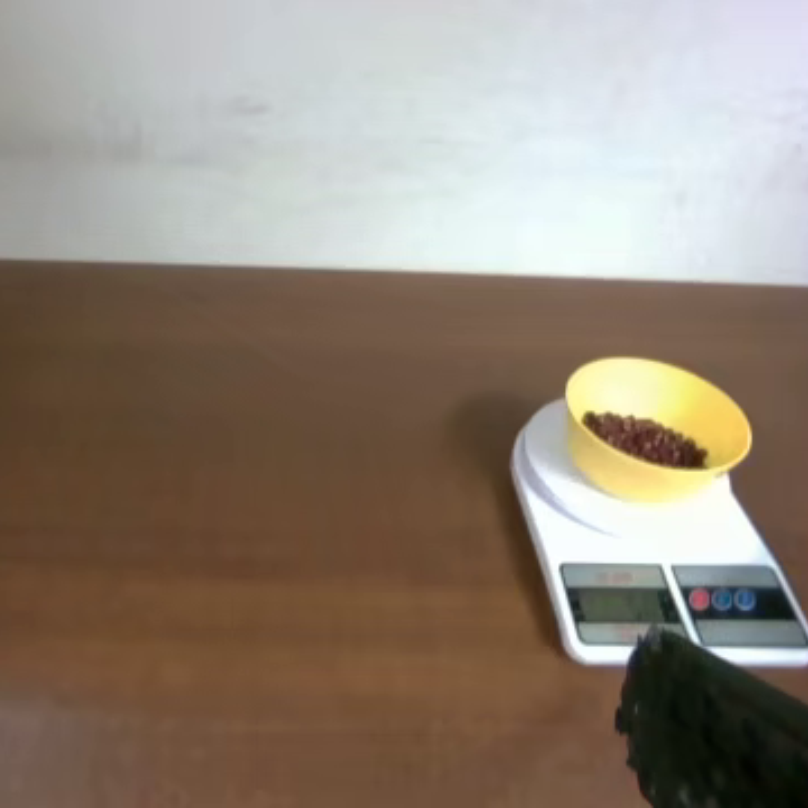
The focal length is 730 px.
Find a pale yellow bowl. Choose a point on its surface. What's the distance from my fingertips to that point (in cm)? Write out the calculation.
Where the fingertips would meet: pixel (293, 662), depth ≈ 9.5 cm
Pale yellow bowl: pixel (645, 389), depth ≈ 54.3 cm
Ahead = object depth - fingertip depth = 54.3 - 9.5 = 44.8 cm
Right of the fingertips ≈ 25.9 cm
Down from the fingertips ≈ -4.5 cm
Total distance = √(ahead² + right² + down²) = √(44.8² + 25.9² + (-4.5)²) = 51.9 cm
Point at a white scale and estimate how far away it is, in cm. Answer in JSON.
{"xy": [665, 564], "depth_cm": 47.0}
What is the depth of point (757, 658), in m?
0.429
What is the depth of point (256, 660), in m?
0.432
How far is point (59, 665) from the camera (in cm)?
42.4
